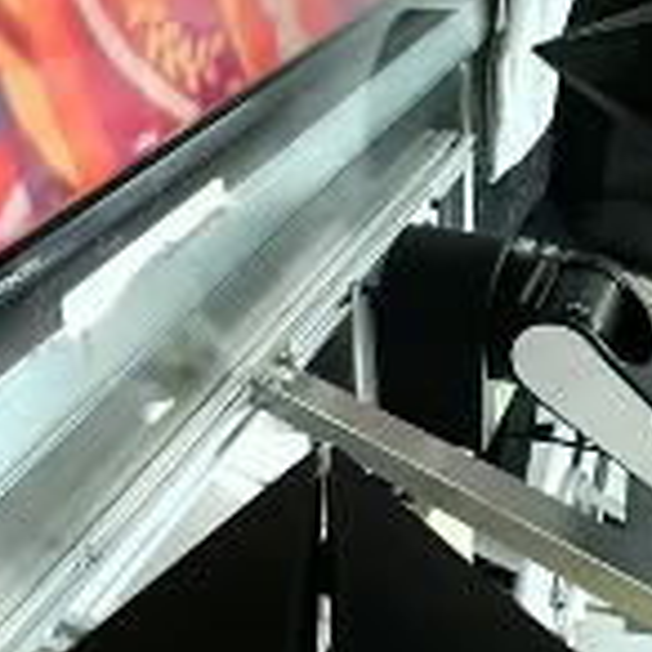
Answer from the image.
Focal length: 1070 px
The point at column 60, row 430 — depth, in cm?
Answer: Looks like 40.9 centimetres.
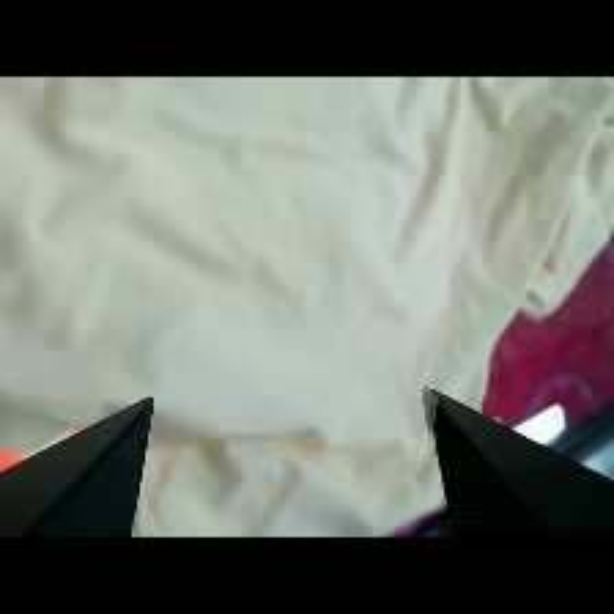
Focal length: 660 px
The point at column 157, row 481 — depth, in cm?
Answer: Looks like 38.1 centimetres.
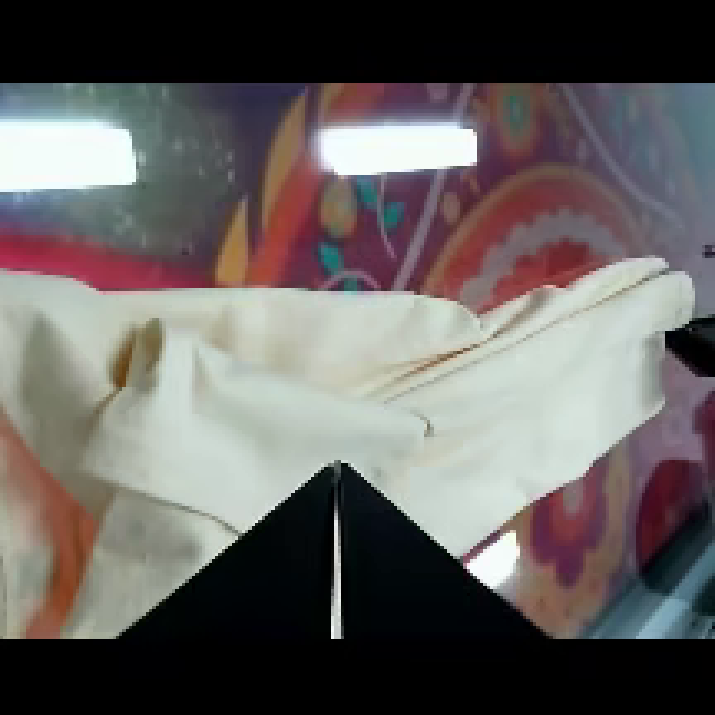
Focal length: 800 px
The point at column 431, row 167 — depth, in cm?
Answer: Looks like 48.5 centimetres.
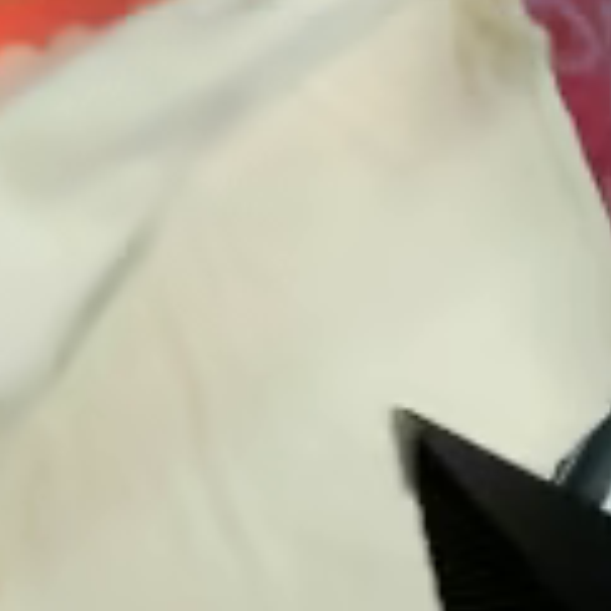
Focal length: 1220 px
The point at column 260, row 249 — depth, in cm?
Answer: Looks like 50.7 centimetres.
